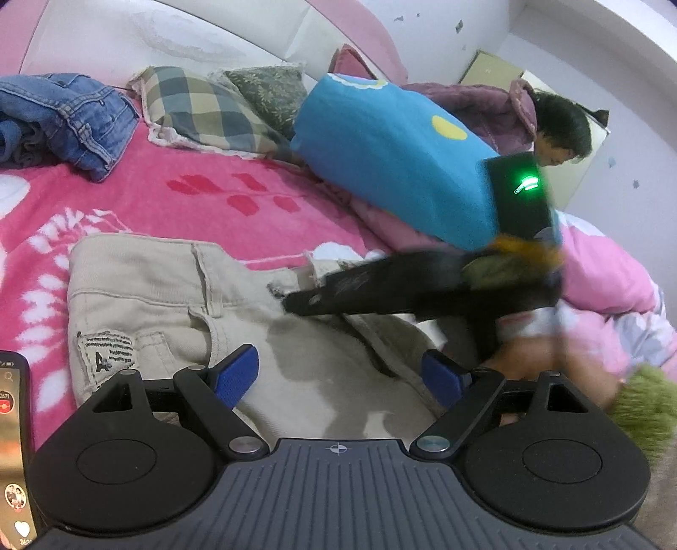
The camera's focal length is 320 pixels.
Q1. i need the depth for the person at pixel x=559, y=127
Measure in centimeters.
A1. About 66.7 centimeters.

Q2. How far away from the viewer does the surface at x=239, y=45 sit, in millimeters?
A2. About 543 millimeters.

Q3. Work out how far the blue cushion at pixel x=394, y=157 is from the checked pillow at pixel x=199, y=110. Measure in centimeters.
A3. About 31.9 centimeters.

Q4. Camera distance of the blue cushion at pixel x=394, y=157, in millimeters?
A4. About 393 millimeters.

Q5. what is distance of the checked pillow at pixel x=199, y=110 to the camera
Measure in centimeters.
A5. About 42.5 centimeters.

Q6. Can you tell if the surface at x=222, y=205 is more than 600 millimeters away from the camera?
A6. Nope.

